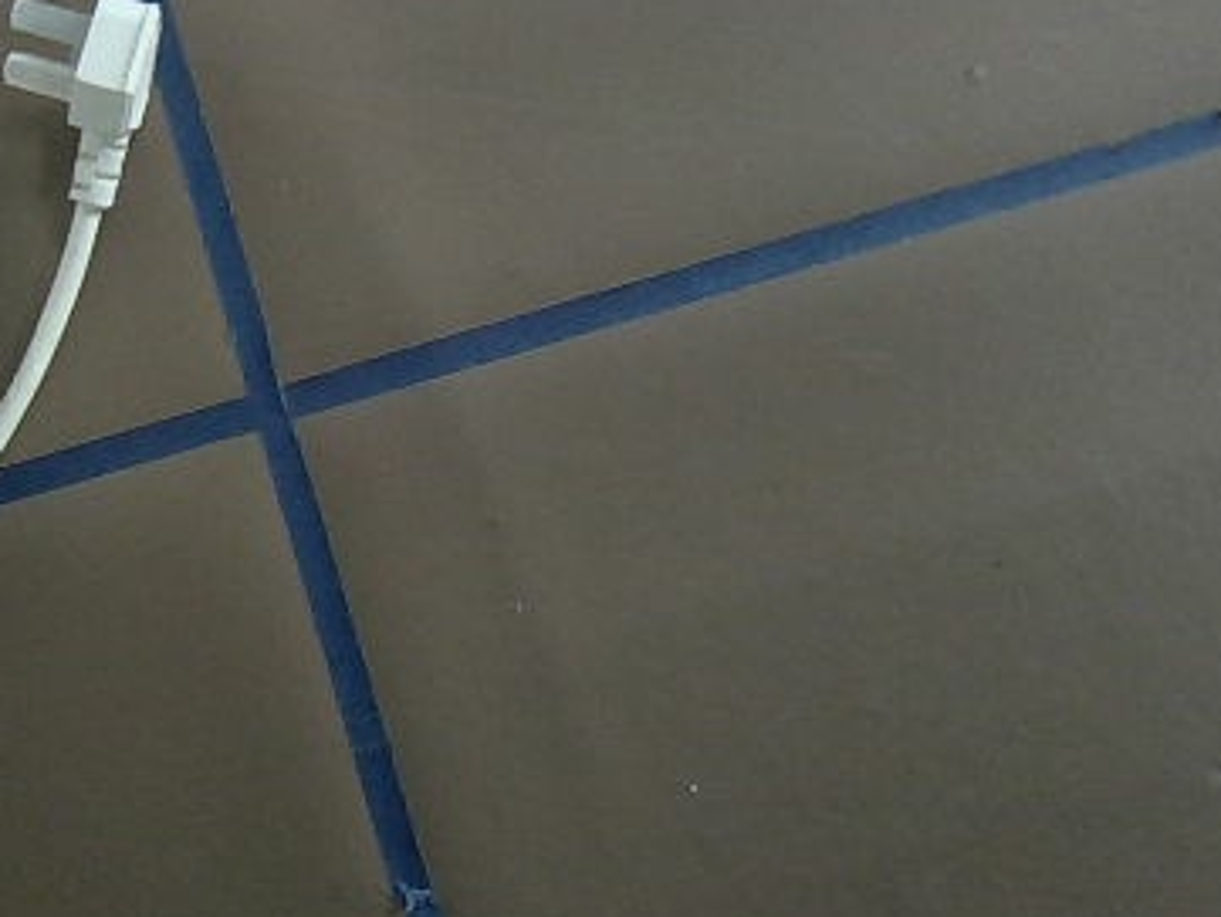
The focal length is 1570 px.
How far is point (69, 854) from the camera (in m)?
0.407
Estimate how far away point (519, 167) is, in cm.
42.2
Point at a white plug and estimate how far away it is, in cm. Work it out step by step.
Location: (103, 89)
Endpoints: (12, 86), (142, 107)
Span in pixels = sqrt((142 - 12)**2 + (107 - 86)**2) = 132 px
Real span ~ 3.5 cm
Depth = focal length * real span / span in pixels = 1570 * 3.5 / 132 = 41.6 cm
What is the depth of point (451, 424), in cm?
41.5
